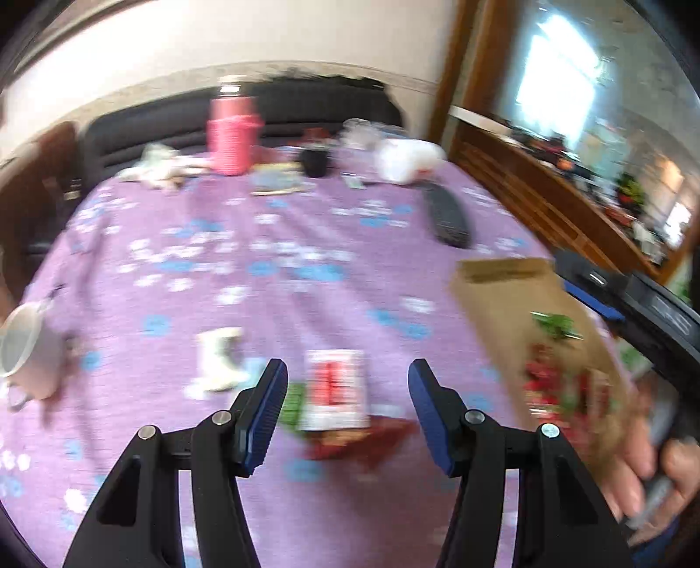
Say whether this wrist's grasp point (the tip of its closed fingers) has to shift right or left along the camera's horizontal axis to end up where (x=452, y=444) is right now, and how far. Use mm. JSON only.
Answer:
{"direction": "right", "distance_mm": 31}

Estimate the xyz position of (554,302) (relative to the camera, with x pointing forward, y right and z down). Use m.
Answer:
(0.327, 0.320, 0.013)

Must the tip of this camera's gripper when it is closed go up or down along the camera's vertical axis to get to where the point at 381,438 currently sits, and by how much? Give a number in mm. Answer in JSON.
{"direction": "down", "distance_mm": 66}

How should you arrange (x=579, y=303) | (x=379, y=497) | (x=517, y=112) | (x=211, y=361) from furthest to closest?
(x=517, y=112), (x=579, y=303), (x=211, y=361), (x=379, y=497)

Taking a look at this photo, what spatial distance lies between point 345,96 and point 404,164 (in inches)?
43.47

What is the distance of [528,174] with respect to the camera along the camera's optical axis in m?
0.816

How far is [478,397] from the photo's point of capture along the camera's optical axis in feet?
0.707

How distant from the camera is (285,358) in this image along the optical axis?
216 millimetres

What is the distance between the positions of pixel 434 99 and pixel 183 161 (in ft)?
5.012

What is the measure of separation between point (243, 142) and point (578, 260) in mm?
487

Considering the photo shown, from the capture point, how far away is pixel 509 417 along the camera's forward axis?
20.3cm

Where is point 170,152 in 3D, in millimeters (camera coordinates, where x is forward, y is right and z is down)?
(406, -363, -289)

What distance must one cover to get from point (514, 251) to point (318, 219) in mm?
318

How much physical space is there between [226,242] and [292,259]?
90mm

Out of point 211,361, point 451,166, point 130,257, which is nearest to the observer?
point 211,361

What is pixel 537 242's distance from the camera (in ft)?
1.404

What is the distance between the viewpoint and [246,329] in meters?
0.228

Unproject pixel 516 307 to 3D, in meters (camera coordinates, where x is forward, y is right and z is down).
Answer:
(0.303, 0.221, 0.018)

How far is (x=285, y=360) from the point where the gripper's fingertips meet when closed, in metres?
0.102

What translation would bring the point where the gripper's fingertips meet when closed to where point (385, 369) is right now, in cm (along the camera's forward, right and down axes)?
(9.2, 3.2, 3.0)

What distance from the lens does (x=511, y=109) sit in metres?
0.983

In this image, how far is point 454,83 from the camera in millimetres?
1128

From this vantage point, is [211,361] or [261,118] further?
[261,118]

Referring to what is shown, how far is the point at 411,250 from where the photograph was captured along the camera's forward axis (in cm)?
34.2

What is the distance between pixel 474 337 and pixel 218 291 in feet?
0.886

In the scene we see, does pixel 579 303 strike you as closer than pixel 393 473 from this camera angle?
No
